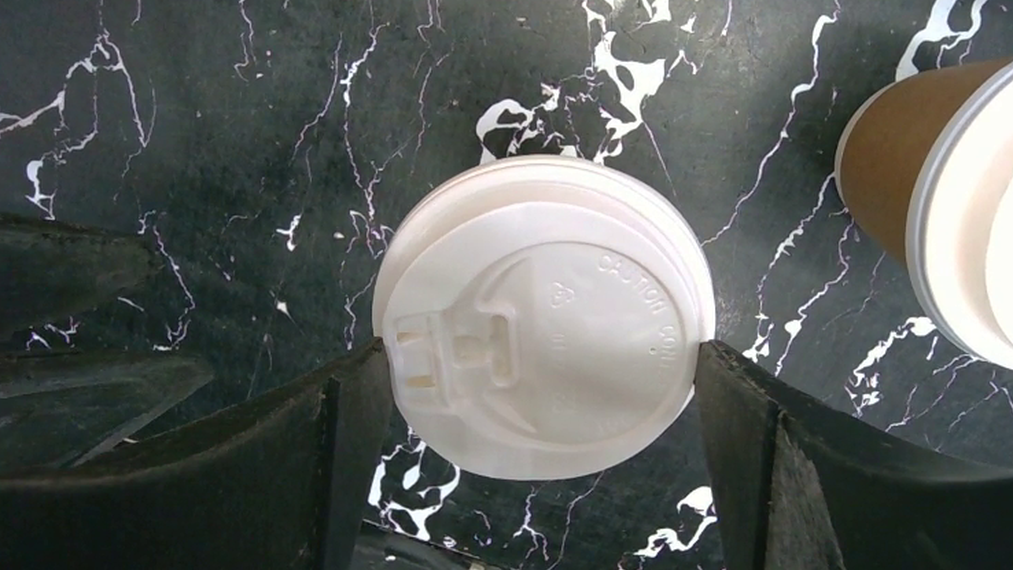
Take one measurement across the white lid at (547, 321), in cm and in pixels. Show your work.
True span: about 8.2 cm
Edges: (495, 161), (597, 471)
Span in pixels = sqrt((597 - 495)^2 + (471 - 161)^2) = 326 px
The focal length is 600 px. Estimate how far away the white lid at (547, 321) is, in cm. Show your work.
Depth = focal length * true span / span in pixels = 600 * 8.2 / 326 = 15.1 cm
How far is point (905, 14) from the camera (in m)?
0.213
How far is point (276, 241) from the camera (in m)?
0.244
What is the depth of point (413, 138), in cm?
22.9
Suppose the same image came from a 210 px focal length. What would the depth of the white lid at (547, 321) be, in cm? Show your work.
Depth = focal length * true span / span in pixels = 210 * 8.2 / 326 = 5.3 cm
